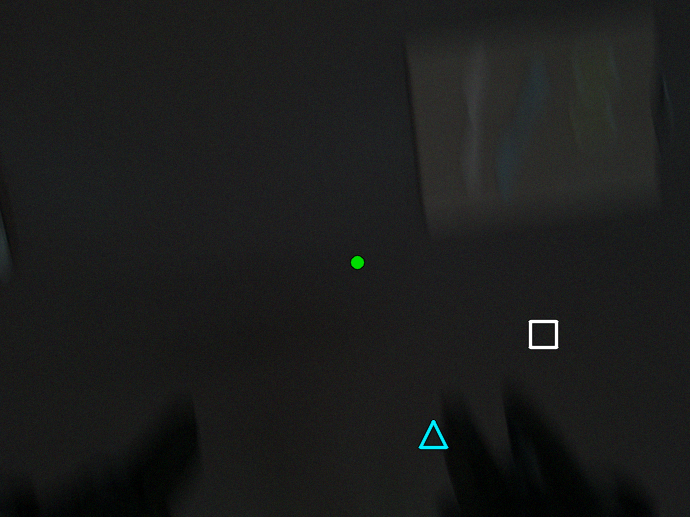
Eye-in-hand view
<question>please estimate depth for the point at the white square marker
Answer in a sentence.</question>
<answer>As far as I can tell, the point at the white square marker is 24.4 in from the camera.</answer>
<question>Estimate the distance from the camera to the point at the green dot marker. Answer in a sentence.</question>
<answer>Measured from the camera, the point at the green dot marker is 23.7 in away.</answer>
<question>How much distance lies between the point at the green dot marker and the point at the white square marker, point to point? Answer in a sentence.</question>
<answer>Measured point to point, the point at the green dot marker and the point at the white square marker are 11.8 in apart.</answer>
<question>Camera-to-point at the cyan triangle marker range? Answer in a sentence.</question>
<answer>The point at the cyan triangle marker lies at roughly 25.3 in from the camera.</answer>
